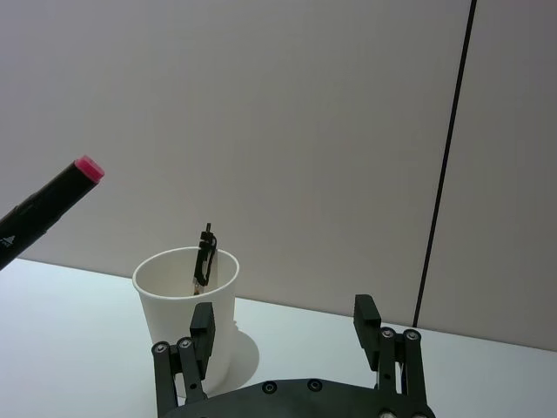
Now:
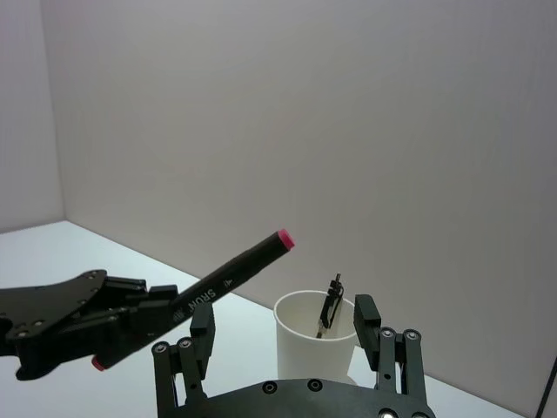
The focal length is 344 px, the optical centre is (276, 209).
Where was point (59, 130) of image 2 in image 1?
out of view
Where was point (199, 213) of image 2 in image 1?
hidden
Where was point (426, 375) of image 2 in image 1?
[318, 311]
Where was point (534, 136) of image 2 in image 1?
[382, 48]
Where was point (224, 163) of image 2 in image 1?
[60, 120]
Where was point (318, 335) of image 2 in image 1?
[195, 294]
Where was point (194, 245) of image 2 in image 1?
hidden
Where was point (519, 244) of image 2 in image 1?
[382, 163]
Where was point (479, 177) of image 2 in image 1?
[339, 98]
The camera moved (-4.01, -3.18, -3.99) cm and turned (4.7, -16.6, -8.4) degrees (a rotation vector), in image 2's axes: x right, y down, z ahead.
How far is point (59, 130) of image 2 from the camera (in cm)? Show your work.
Same point in image 1: out of view, so can't triangulate
Depth ≈ 79.1 cm
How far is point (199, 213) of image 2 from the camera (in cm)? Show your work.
Same point in image 1: hidden, so can't triangulate
Depth ≈ 59.1 cm
